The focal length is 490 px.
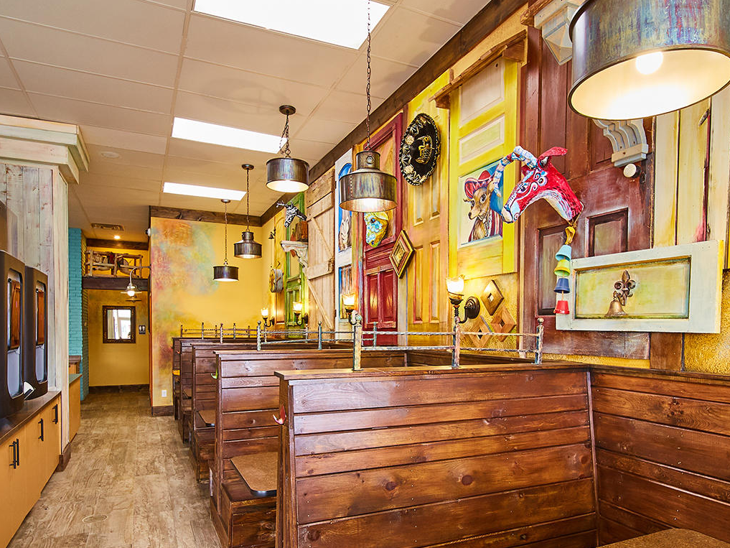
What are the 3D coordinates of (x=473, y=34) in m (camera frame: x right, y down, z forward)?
(0.83, -1.73, 4.03)

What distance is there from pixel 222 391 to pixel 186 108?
3.42 meters

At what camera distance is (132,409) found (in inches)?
361

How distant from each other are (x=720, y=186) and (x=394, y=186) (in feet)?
6.72

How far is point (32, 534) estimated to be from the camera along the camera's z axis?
3.38m

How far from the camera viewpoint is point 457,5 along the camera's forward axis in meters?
3.87

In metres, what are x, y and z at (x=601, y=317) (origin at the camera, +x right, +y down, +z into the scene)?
(1.26, 0.26, 2.57)

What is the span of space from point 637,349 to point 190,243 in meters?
8.72

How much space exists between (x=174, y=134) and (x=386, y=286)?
3185 millimetres

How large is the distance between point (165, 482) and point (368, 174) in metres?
3.61

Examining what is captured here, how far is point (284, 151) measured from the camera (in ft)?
21.3

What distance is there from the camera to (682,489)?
193 centimetres

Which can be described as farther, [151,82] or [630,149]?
[151,82]

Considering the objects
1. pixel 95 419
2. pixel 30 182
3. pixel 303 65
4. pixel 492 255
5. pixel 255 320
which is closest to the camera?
pixel 492 255

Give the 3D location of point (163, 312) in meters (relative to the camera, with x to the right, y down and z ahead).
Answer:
(-3.73, 0.83, 9.19)

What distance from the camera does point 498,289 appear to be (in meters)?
3.49

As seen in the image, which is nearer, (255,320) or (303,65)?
(303,65)

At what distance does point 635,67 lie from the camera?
1519 mm

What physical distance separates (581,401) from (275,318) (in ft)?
25.1

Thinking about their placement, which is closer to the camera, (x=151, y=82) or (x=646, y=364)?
(x=646, y=364)

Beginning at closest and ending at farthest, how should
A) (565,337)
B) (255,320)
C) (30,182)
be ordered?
(565,337) < (30,182) < (255,320)

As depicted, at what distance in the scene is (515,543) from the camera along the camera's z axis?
6.19 feet

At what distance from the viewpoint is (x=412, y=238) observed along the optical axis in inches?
187
